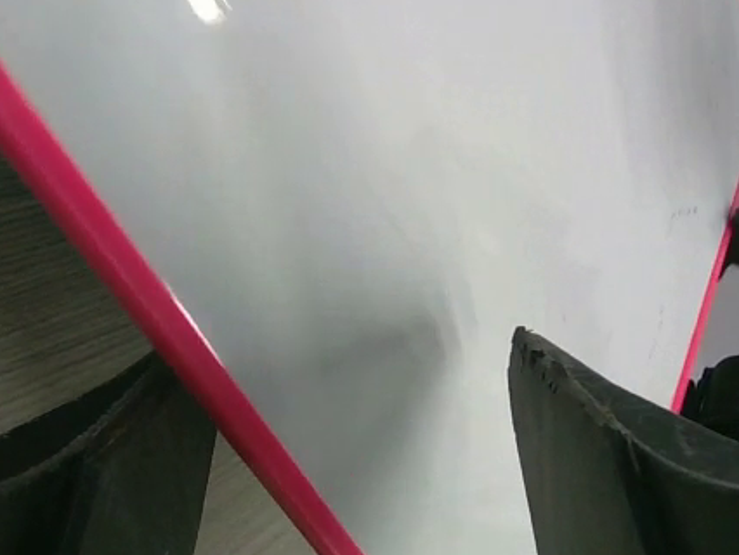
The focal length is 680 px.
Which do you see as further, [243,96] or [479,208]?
[479,208]

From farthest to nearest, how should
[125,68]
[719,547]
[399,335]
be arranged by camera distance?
[399,335] → [125,68] → [719,547]

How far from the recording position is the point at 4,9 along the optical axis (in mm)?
93

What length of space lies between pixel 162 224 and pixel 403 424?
0.229 ft

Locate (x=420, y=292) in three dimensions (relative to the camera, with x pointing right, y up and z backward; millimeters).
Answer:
(12, -3, -157)

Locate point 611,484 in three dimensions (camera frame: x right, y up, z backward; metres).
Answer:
(0.031, -0.026, -0.087)

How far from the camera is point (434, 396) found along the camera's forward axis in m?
0.159

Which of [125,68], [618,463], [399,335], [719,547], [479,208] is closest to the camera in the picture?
[719,547]

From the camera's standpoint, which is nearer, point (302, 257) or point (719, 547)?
point (719, 547)

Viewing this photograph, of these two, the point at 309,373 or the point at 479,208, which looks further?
the point at 479,208

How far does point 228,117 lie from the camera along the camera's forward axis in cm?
11.9

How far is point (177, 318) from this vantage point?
10.5cm

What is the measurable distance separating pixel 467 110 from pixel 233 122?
7.9 cm

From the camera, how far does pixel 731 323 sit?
0.814 meters

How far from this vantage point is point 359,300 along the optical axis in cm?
14.1

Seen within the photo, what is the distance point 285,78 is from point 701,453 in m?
0.094

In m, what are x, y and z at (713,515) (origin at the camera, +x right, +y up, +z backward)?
(0.031, -0.022, -0.061)

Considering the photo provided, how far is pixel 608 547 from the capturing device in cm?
8.8

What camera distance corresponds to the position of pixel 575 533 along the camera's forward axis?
10.3cm

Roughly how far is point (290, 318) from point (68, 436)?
4.8 cm

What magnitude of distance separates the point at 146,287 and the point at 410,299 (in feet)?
0.219

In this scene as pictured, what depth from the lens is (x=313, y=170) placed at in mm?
134
